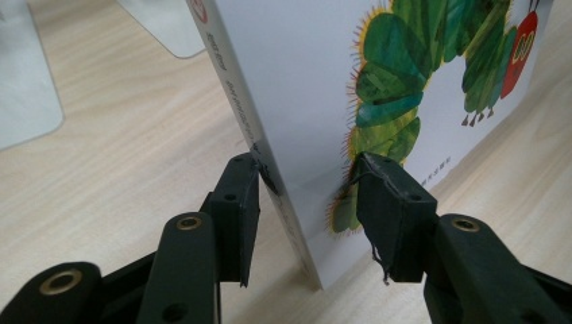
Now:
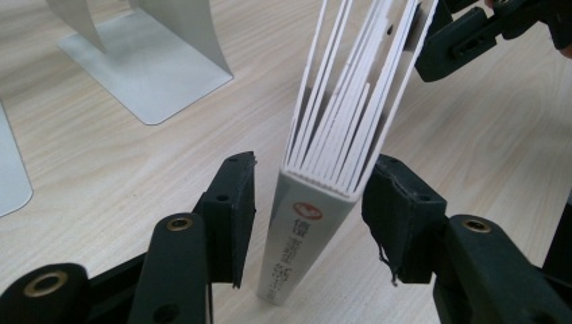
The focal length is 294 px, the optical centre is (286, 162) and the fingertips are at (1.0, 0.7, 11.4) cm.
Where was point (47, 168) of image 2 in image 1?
[79, 95]
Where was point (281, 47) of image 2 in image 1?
out of view
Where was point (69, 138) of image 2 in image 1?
[101, 67]
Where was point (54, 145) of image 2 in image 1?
[86, 73]
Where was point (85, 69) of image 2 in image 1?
[118, 1]
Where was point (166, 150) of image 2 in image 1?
[197, 84]
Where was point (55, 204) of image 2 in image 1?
[85, 130]
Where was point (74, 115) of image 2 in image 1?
[106, 45]
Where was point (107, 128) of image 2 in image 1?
[138, 60]
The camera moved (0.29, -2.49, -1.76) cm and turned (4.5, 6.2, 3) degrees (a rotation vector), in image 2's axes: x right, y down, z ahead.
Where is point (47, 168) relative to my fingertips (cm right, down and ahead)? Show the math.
In image 1: (79, 95)
Lens distortion: small
Corrected for the turn = (79, 95) rotated by (-4.5, -6.2, -3) degrees = (28, 127)
Parallax in y = 127 − 168 = -41 px
Pixels from centre = 127 − 162 = -35 px
Depth = (focal length × move down − pixels from centre × move ahead) ÷ parallax = (294 × (-2.49) − (-35) × (-1.76)) ÷ (-41) = (-732.06 − 61.6) ÷ (-41) = -793.66 ÷ (-41) = 19.4 cm
Right of the camera = (x − centre x) × depth ÷ focal length = (47 − 286) × 19.4 ÷ 294 = -15.8 cm
Down from the camera = (y − centre y) × depth ÷ focal length = (168 − 162) × 19.4 ÷ 294 = 0.4 cm
Offset = (right, down, depth) − fingertips = (-15.8, 0.4, 19.4) − (1.0, 0.7, 11.4) = (-16.8, -0.3, 8.0) cm
Between the fingers? no
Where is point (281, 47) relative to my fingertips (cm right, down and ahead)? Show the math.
In image 1: out of view, so can't triangulate
Estimated depth ≈ 29.0 cm
Right of the camera = (x − centre x) × depth ÷ focal length = (281 − 286) × 29.0 ÷ 294 = -0.5 cm
Down from the camera = (y − centre y) × depth ÷ focal length = (47 − 162) × 29.0 ÷ 294 = -11.3 cm
Offset = (right, down, depth) − fingertips = (-0.5, -11.3, 29.0) − (1.0, 0.7, 11.4) = (-1.5, -12.0, 17.6) cm
Between the fingers? no
